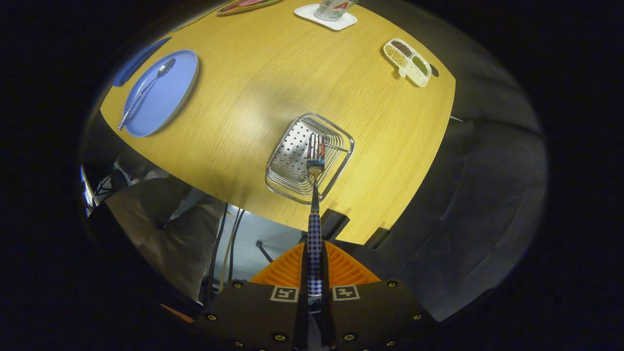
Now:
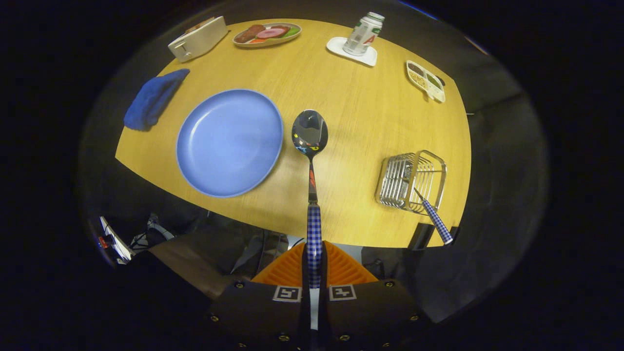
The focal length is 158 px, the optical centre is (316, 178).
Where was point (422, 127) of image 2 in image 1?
[371, 100]
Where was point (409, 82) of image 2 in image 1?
[380, 53]
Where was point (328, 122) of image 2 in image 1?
[247, 77]
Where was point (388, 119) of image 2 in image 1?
[321, 80]
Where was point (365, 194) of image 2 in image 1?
[258, 152]
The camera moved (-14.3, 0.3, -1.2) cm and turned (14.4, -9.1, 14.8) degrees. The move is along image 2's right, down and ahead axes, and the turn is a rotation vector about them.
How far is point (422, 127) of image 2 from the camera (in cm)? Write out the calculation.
Match in image 1: (371, 100)
Lens distortion: too large to triangulate
Depth: about 28.9 cm
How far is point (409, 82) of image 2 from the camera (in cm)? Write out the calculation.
Match in image 1: (380, 53)
Lens distortion: too large to triangulate
Depth: about 28.6 cm
